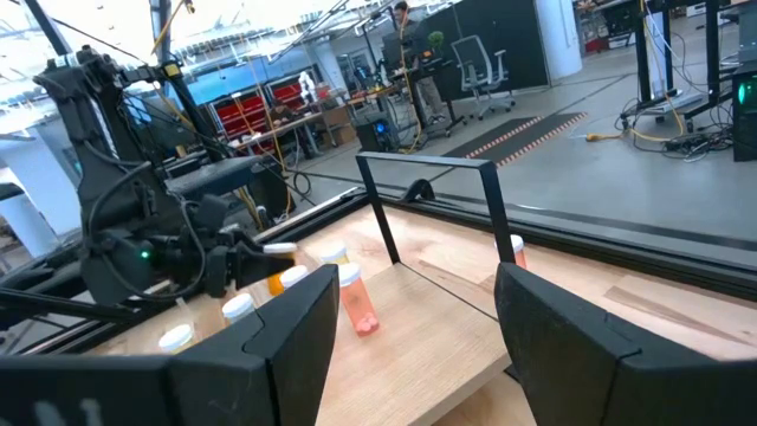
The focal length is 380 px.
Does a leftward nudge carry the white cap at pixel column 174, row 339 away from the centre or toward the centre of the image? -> away from the centre
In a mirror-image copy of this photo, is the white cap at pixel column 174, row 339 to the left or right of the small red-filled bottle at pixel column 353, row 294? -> right
